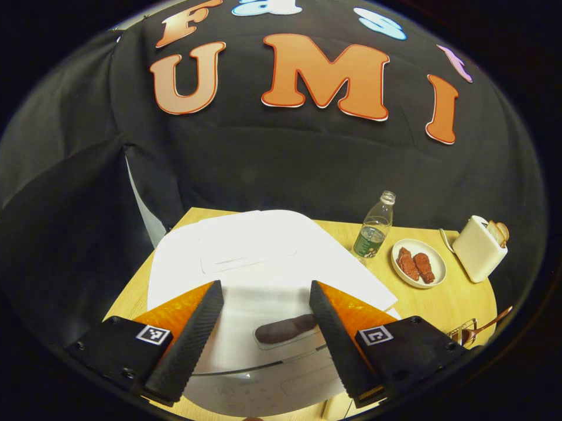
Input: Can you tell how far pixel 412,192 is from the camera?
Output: Approximately 53.4cm.
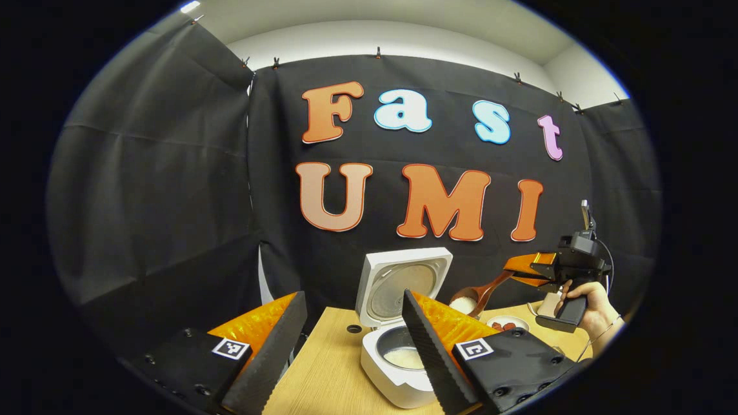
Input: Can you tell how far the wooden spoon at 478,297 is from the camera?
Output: Approximately 34.4cm.
